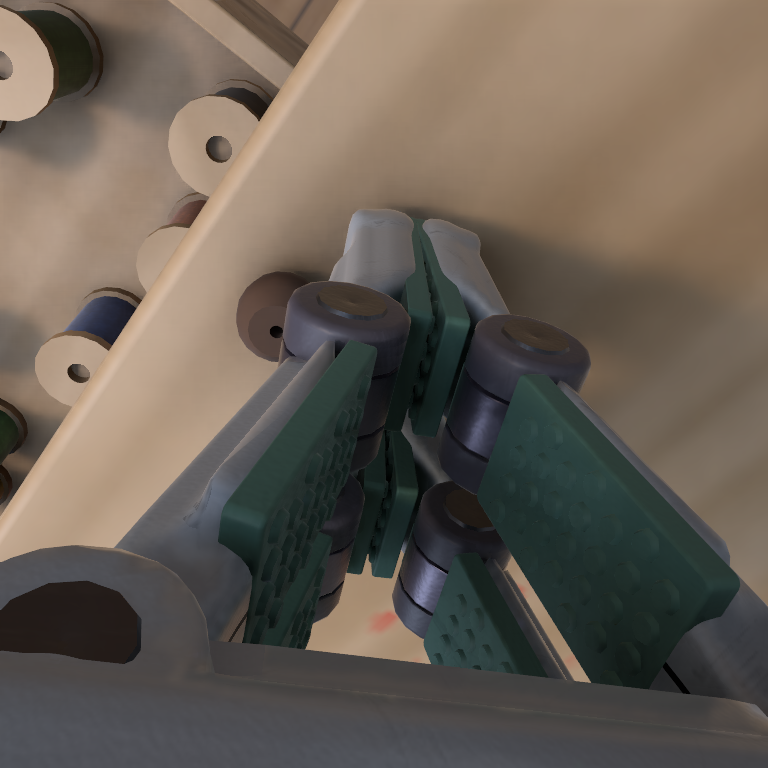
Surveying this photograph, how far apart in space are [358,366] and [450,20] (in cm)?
7.8

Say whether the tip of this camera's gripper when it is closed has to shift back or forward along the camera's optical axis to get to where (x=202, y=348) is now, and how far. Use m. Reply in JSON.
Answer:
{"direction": "forward", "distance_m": 0.020}

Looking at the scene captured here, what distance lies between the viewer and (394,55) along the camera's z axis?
0.396 feet

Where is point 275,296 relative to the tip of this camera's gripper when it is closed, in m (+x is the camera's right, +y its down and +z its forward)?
(-0.022, -0.014, 0.000)

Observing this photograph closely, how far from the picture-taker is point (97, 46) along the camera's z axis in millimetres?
224

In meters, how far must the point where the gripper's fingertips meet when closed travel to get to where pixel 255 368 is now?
0.038

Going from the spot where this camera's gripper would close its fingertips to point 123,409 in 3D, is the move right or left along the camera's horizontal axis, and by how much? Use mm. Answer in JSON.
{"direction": "left", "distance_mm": 61}

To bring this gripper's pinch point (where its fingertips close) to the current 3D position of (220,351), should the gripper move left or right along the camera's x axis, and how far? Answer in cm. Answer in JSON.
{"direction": "left", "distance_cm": 3.7}

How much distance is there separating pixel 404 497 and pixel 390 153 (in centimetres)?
6.6

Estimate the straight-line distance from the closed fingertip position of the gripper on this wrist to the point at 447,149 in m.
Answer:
0.043

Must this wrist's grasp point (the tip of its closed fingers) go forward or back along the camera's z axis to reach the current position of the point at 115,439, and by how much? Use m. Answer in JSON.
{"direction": "forward", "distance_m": 0.031}

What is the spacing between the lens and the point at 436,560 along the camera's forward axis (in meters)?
0.100

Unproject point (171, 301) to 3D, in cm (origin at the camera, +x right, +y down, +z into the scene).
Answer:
(-4.5, -1.7, 14.3)

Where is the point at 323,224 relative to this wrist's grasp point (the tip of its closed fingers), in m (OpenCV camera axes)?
(-0.014, -0.029, 0.007)

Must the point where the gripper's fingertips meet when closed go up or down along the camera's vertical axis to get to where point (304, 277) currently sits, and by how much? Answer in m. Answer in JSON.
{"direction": "up", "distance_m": 0.019}

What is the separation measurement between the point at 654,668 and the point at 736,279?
0.361 ft

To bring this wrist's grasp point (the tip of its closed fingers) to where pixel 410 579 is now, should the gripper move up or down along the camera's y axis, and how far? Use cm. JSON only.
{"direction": "down", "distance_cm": 3.4}

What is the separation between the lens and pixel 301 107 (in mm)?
125

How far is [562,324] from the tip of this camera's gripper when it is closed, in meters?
0.044

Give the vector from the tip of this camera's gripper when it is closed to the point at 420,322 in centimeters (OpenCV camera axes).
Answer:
(0.4, -0.5, -3.8)
